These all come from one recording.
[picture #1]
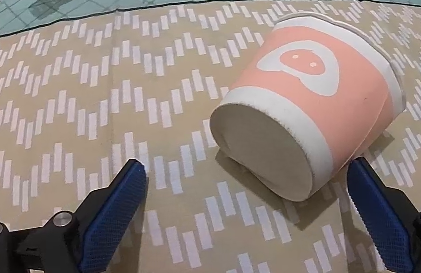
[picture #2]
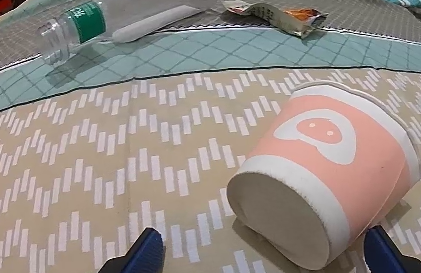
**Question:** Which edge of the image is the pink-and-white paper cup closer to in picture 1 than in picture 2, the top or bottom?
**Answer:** top

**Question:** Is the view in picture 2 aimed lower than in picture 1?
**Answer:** no

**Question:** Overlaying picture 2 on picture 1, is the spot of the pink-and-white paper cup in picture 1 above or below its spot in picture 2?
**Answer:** above

